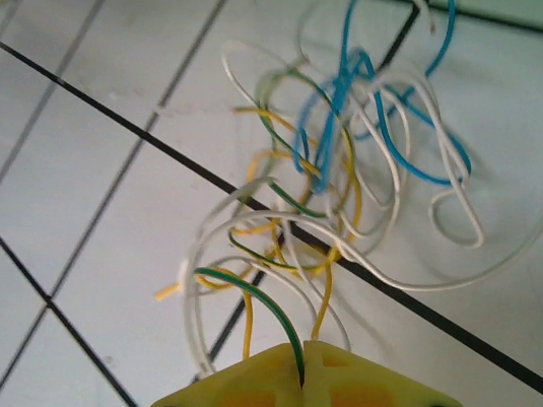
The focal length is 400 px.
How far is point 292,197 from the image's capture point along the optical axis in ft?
0.516

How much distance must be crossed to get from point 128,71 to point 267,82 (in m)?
0.095

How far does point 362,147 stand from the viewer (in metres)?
0.149

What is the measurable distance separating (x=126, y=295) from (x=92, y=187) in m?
0.066

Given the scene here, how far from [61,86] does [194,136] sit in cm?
12.2

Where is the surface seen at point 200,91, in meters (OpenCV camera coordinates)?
(-0.034, -0.054, 0.198)

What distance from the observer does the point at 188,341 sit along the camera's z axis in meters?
0.160

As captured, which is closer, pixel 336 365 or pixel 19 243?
pixel 336 365

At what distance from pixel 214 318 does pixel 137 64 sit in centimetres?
14.8

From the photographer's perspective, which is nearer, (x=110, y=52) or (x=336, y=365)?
(x=336, y=365)

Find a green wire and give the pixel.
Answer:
[275,308]

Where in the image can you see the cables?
(343, 173)

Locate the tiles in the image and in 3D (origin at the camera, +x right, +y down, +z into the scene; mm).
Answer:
[69,152], at (-116, -29, 236)

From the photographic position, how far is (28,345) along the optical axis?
0.210 metres

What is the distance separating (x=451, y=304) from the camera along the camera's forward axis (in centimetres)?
12.1

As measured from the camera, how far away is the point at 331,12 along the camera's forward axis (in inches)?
6.81

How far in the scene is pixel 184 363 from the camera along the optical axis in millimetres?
162

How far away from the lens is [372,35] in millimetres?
160

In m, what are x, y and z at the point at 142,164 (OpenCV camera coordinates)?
(-0.064, -0.019, 0.204)

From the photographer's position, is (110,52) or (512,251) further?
(110,52)
